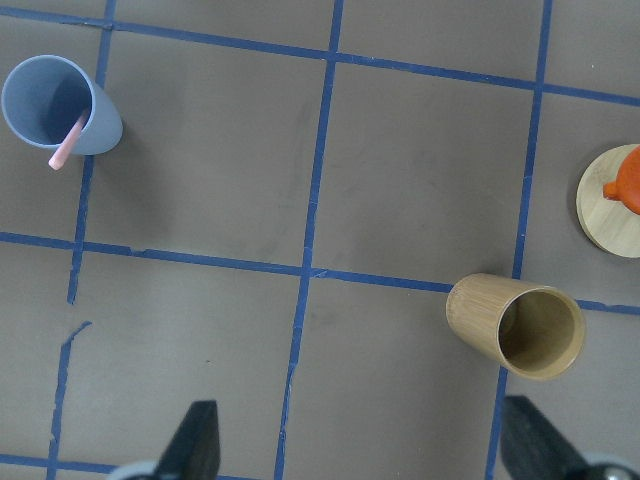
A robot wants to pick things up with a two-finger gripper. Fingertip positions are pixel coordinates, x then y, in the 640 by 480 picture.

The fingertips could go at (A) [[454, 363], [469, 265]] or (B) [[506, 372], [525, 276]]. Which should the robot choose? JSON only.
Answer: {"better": "B", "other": "misses"}

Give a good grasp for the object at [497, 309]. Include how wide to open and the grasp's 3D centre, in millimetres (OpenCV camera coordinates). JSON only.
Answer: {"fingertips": [[505, 372], [542, 280]], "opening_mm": 90, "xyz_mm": [185, 79, 425]}

